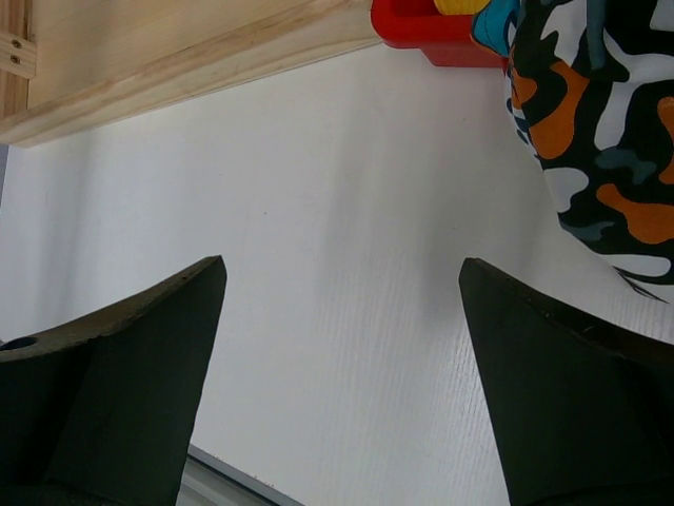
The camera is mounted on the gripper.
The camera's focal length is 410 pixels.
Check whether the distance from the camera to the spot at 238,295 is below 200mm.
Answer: No.
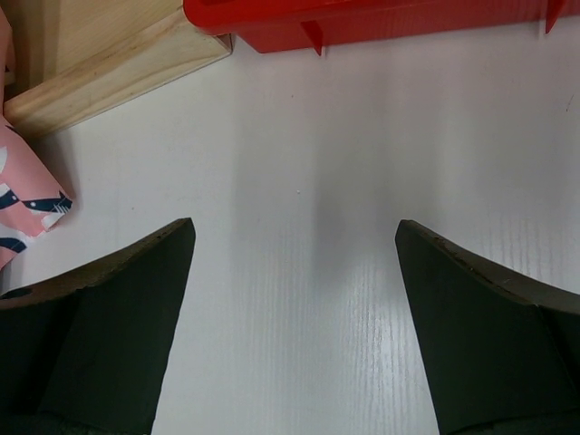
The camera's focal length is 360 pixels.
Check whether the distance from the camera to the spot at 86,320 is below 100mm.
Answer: Yes.
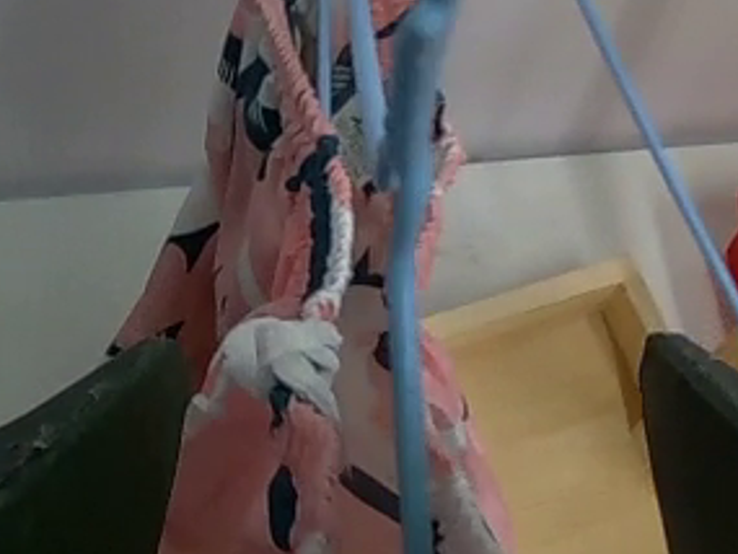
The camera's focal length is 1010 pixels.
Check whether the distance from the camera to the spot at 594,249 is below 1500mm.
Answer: Yes.
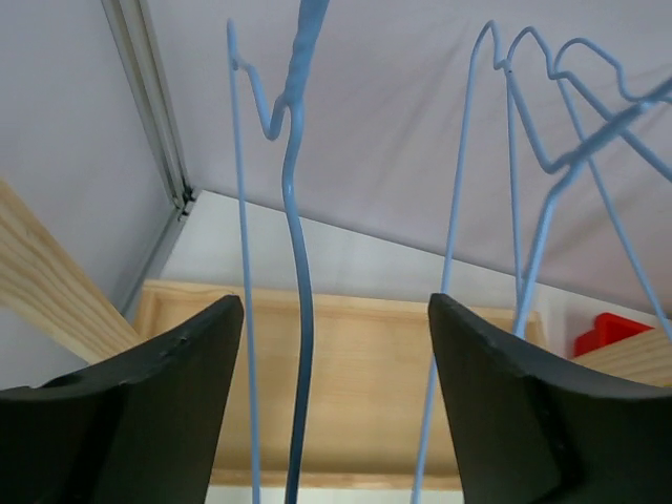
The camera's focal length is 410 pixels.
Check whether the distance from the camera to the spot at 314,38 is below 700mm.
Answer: Yes.
